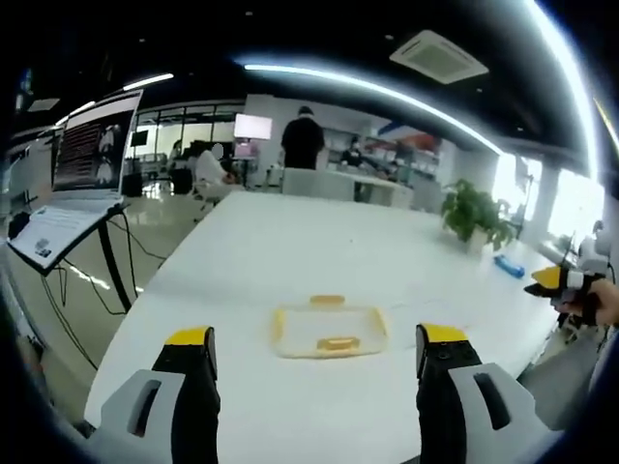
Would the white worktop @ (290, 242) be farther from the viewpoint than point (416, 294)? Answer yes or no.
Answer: Yes.
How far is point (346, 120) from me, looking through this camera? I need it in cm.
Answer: Roughly 463.2 centimetres from the viewpoint.
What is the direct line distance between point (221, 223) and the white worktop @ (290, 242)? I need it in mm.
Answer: roughly 258 millimetres
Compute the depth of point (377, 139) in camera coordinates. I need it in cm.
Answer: It's 485.1 centimetres away.
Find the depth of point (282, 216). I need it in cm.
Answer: The camera is 80.1 centimetres from point (282, 216).
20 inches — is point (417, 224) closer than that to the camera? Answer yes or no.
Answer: No.
